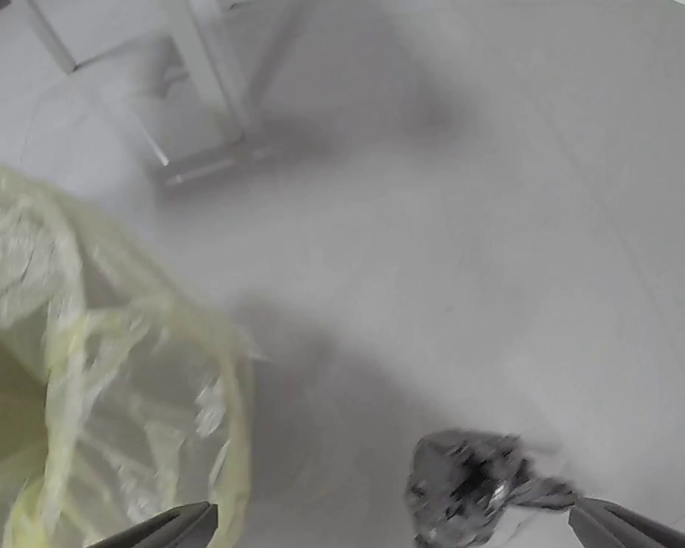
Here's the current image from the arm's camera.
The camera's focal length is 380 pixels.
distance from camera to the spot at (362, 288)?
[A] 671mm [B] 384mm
[B]
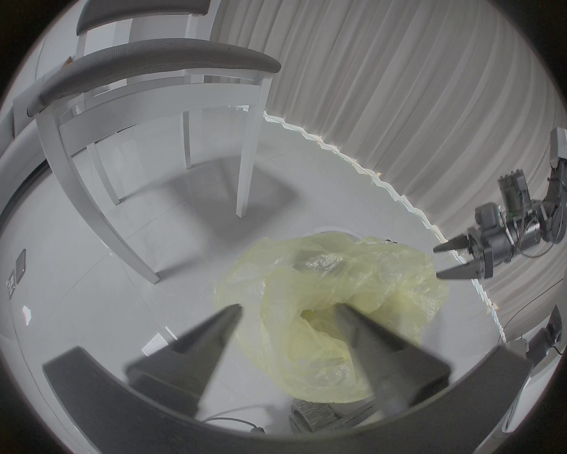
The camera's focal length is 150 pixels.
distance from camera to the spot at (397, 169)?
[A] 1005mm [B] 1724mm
[A]
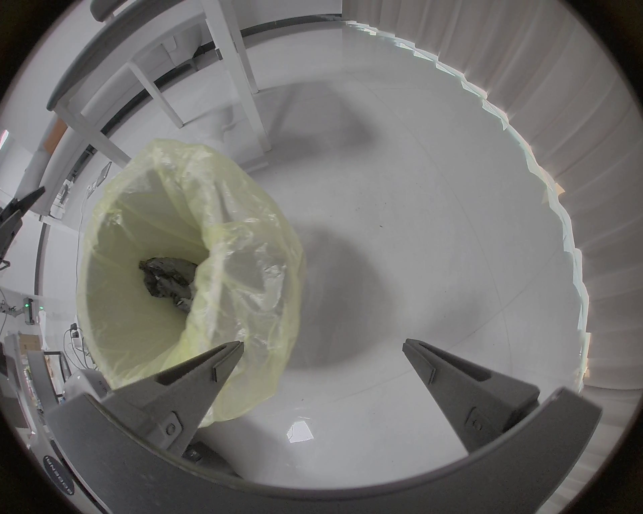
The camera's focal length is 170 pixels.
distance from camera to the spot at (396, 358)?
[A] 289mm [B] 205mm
[A]
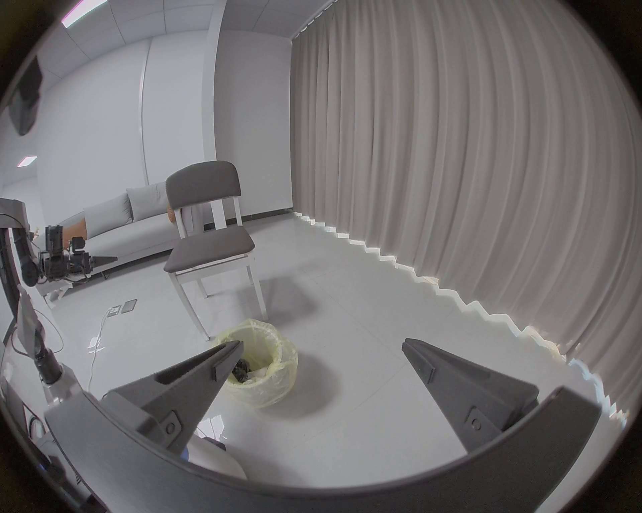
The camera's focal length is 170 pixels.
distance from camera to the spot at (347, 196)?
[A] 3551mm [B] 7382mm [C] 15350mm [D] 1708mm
[D]
